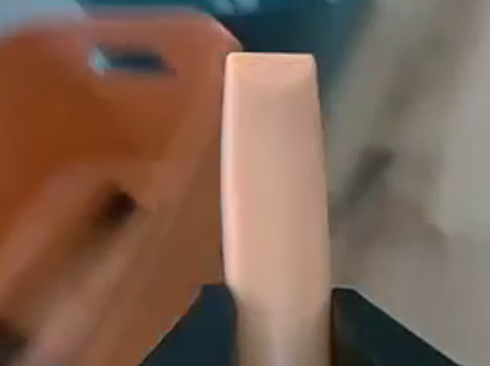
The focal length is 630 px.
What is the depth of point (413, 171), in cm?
41.1
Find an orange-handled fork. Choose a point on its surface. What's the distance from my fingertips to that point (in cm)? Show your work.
Where the fingertips would meet: at (282, 315), depth ≈ 11.0 cm
Orange-handled fork: at (274, 200), depth ≈ 10.5 cm
Ahead = object depth - fingertip depth = 10.5 - 11.0 = -0.5 cm
Right of the fingertips ≈ -0.2 cm
Down from the fingertips ≈ -2.0 cm
Straight-line distance = √(ahead² + right² + down²) = √((-0.5)² + (-0.2)² + (-2.0)²) = 2.1 cm
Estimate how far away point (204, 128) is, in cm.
29.8
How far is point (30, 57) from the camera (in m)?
0.412
